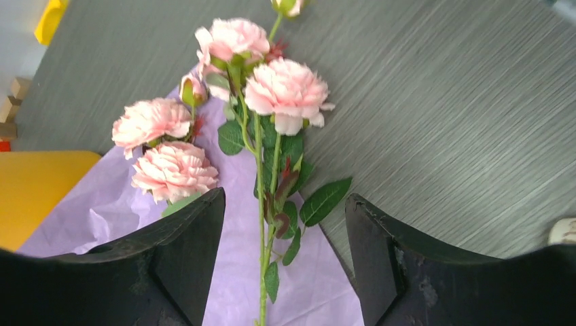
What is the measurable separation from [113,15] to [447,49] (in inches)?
15.78

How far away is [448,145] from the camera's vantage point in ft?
0.706

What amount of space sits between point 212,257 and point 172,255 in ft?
0.160

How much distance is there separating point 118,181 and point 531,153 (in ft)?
1.241

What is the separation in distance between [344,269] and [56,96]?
48.1 centimetres

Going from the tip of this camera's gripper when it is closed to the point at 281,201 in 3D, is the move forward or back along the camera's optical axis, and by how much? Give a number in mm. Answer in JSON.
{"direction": "forward", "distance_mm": 84}

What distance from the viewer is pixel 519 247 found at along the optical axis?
19.7cm

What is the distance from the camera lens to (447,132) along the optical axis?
21.5 centimetres

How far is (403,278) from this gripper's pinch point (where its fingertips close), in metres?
0.083

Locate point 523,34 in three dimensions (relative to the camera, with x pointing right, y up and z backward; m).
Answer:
(0.157, 0.087, -0.196)

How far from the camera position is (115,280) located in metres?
0.056

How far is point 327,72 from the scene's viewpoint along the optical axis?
255 millimetres

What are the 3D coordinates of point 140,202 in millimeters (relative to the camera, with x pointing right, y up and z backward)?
(-176, -46, -345)

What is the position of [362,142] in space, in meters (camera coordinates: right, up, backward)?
(0.060, 0.017, -0.242)

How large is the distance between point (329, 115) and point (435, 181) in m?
0.099

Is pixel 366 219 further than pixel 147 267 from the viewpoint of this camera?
Yes

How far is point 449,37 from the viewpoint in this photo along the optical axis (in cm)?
21.5

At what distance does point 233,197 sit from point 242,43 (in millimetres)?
149

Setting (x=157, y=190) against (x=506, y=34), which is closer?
(x=506, y=34)

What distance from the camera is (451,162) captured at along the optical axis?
0.215 meters

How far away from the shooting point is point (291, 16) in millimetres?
256

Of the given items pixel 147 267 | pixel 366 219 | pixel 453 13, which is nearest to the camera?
pixel 147 267

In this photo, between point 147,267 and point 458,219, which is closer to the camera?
point 147,267

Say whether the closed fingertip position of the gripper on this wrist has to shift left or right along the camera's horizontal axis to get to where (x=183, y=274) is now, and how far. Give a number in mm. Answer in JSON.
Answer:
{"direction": "left", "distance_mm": 31}

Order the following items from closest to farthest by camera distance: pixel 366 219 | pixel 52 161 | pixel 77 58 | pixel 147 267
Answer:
1. pixel 147 267
2. pixel 366 219
3. pixel 52 161
4. pixel 77 58

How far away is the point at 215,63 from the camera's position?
244mm

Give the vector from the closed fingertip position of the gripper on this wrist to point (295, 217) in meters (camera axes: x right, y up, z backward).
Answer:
(0.008, -0.028, -0.098)
